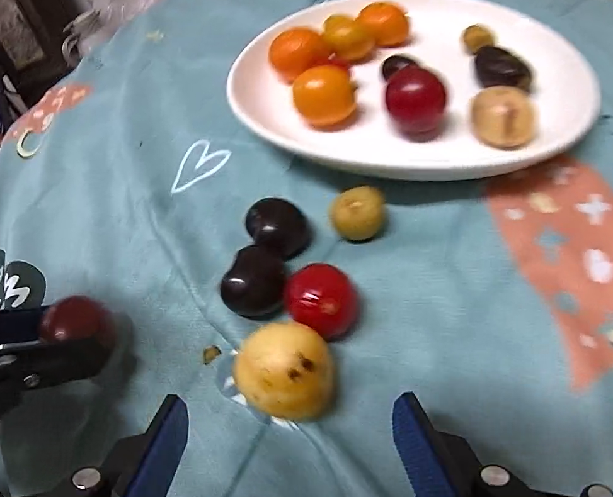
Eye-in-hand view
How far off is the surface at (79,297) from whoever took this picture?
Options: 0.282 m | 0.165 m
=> 0.165 m
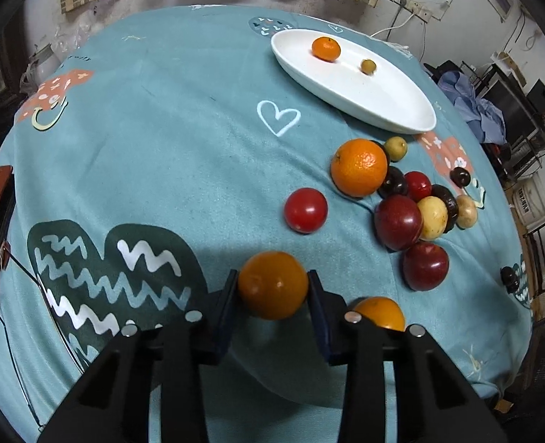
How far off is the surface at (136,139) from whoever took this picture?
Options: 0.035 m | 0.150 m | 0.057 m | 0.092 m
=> 0.150 m
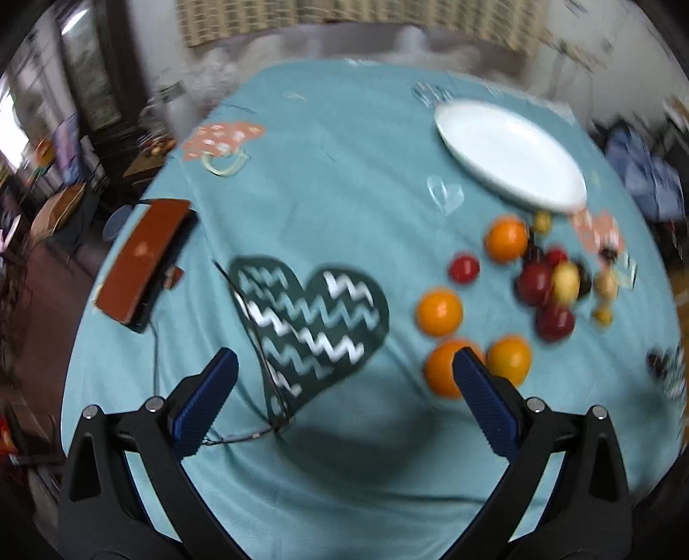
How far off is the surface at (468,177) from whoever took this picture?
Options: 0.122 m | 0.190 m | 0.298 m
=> 0.298 m
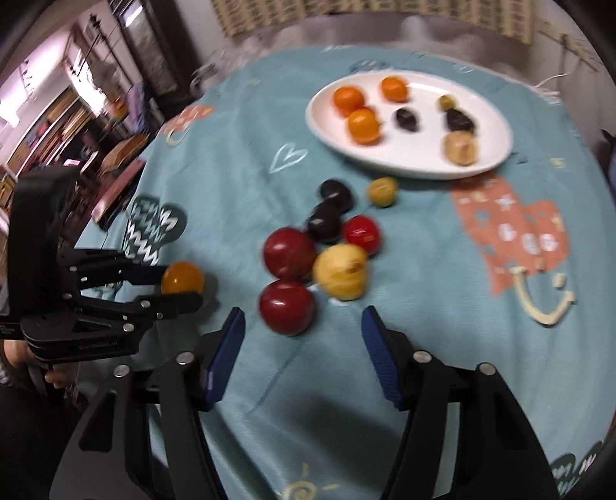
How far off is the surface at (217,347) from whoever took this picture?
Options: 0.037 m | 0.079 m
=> 0.079 m
